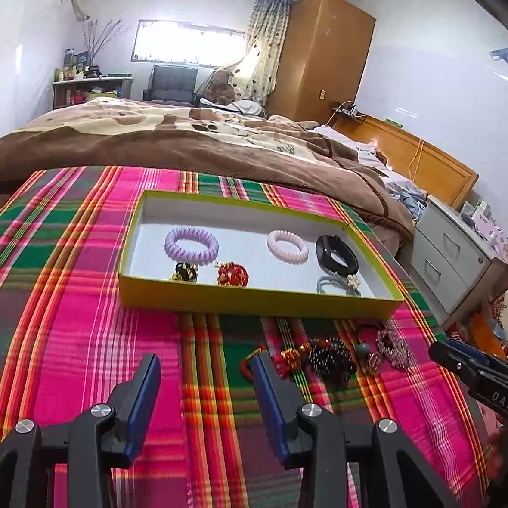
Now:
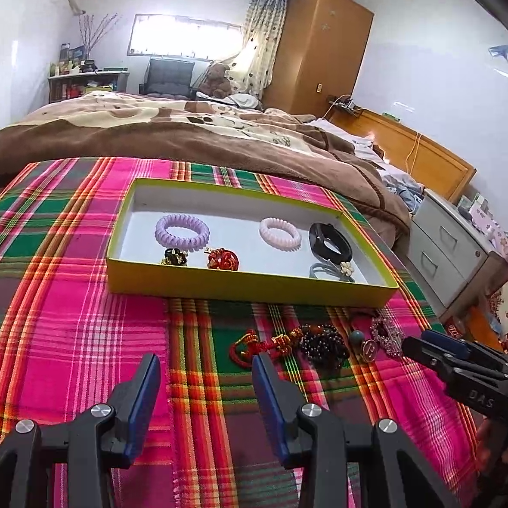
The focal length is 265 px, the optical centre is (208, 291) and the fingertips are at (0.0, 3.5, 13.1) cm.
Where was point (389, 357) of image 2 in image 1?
[394, 369]
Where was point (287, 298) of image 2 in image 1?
[295, 312]
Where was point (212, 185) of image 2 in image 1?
[219, 198]
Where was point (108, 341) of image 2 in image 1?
[120, 356]
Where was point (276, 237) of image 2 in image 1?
[283, 250]
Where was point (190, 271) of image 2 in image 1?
[201, 287]
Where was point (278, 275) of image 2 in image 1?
[286, 291]
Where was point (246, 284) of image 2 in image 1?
[256, 299]
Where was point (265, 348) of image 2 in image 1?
[274, 363]
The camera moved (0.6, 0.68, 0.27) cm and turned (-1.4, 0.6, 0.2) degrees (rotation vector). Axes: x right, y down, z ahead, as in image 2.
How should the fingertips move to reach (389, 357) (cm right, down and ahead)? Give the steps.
In image 1: (394, 369)
Lens distortion: too large to triangulate
Depth ≈ 20.1 cm
Right of the camera ≈ 17.1 cm
Down from the camera ≈ 6.3 cm
Offset = (right, down, depth) - fingertips = (17.1, 6.3, 20.1) - (0.0, 3.5, 13.1) = (17.1, 2.8, 7.0) cm
Would closing now pinch that exact spot? no
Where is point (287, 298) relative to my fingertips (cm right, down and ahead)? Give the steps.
In image 1: (295, 312)
Lens distortion: small
With the camera's turn undone = (295, 312) rotated by (1.4, -0.6, -0.2) degrees = (292, 305)
Shift in y = 305 - 298 = 7 px, too small to triangulate
Depth ≈ 21.6 cm
Right of the camera ≈ 6.6 cm
Down from the camera ≈ 0.6 cm
Offset = (right, down, depth) - fingertips = (6.6, 0.6, 21.6) - (0.0, 3.5, 13.1) = (6.6, -2.9, 8.5) cm
Would closing now pinch that exact spot? no
